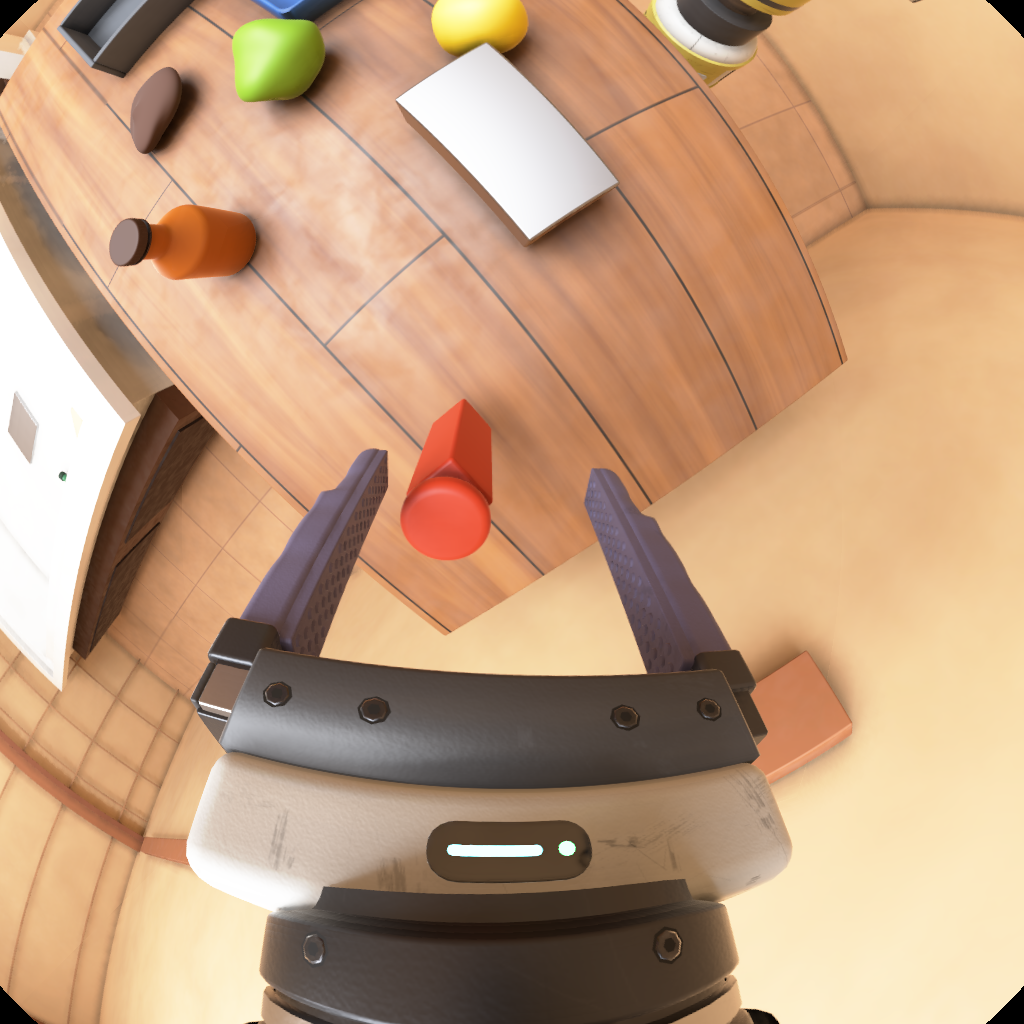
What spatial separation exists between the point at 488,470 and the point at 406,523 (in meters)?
0.059

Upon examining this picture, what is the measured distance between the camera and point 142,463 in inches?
28.92

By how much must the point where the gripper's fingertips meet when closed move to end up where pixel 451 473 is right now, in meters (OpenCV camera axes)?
(-0.016, -0.002, 0.006)

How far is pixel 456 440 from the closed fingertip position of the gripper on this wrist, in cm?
3.3

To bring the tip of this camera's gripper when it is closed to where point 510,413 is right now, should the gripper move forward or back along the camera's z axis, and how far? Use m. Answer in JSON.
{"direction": "forward", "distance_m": 0.146}

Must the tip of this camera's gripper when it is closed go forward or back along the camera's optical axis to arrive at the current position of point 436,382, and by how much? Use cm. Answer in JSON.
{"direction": "forward", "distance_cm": 13.1}

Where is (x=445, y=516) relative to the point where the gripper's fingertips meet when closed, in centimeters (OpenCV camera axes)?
(-1.6, 1.6, -1.0)

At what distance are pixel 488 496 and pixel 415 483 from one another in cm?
3.2

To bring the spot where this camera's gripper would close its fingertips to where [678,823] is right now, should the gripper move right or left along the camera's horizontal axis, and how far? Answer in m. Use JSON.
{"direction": "right", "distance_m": 0.031}

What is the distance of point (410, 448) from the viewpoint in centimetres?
32.3

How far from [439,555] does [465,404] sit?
0.114m

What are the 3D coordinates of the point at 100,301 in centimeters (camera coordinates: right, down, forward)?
(-98.3, -50.3, 56.4)

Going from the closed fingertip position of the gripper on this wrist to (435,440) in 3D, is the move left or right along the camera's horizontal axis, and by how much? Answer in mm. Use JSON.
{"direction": "left", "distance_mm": 31}

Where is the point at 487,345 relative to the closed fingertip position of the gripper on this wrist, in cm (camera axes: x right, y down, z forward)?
(-0.8, -10.6, 11.9)

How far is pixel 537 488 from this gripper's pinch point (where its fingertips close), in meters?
0.182

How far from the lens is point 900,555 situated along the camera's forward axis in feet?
0.918

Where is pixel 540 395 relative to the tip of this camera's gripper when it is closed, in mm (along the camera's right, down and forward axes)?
(31, -74, 140)

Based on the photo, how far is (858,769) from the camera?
0.198 meters

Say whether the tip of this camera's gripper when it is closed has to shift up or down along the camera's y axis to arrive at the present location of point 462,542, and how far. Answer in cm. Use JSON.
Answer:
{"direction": "down", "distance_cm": 2.6}

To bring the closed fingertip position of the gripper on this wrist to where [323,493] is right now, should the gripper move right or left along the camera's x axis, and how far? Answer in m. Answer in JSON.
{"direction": "left", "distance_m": 0.050}
